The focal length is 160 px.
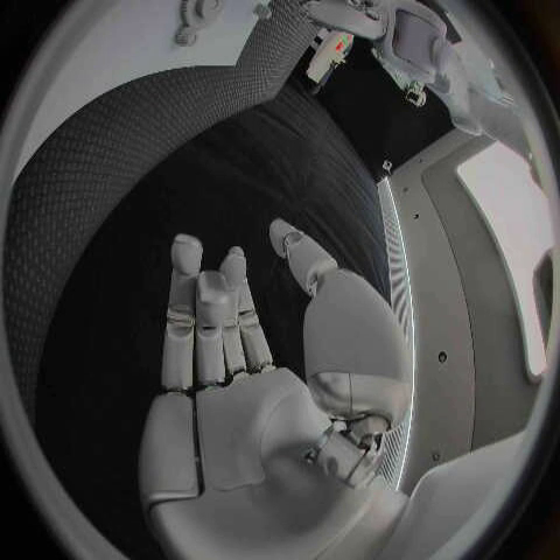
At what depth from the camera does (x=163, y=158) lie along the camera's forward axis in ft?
0.678

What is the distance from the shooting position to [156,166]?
0.202 metres
